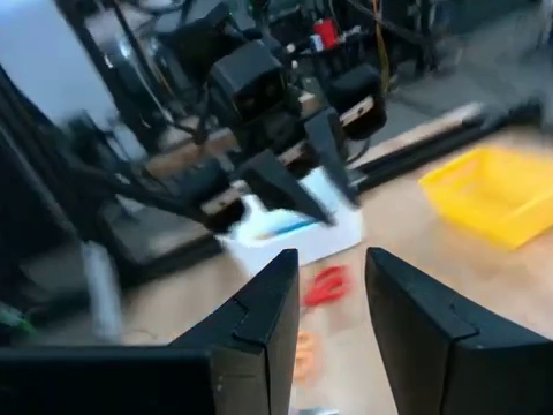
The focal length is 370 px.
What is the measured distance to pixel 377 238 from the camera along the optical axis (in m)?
0.519

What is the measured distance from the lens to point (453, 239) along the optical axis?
1.479 feet

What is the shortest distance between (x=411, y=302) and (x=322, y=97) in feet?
0.838

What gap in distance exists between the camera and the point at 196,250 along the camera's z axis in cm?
67.3

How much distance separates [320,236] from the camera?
0.510 metres

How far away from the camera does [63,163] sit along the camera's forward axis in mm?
576

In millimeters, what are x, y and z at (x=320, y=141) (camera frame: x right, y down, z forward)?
(34, -51, 286)

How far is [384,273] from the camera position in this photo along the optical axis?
9.3 cm

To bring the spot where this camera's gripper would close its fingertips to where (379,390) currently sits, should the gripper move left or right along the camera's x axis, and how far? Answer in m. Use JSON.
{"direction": "right", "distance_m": 0.072}

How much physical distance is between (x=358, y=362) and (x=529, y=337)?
1.066 ft

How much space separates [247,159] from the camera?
30.3 cm

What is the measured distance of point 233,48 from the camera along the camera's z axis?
0.310m

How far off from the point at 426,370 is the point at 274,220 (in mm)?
564

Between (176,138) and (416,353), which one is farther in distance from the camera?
(176,138)

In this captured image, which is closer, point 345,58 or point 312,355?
point 312,355

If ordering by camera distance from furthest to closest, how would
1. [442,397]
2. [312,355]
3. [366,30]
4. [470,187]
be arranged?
[366,30] → [470,187] → [312,355] → [442,397]

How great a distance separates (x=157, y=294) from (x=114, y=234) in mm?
121

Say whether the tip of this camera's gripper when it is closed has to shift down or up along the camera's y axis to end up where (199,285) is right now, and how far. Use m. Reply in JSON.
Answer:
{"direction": "down", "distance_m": 0.104}

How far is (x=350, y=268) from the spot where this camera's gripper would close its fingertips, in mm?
390

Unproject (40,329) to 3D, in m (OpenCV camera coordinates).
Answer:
(-0.403, 0.209, 0.672)

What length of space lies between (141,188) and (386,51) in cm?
396.6

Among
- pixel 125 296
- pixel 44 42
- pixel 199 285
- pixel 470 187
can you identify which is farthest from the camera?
pixel 44 42

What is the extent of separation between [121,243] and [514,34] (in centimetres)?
495.9

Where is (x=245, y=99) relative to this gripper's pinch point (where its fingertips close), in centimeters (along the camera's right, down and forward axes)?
(-4.1, -9.8, 17.2)

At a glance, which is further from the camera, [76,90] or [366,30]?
[366,30]

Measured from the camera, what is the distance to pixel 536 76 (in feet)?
9.955

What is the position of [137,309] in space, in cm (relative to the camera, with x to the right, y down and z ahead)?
(-21.8, 16.1, 60.9)
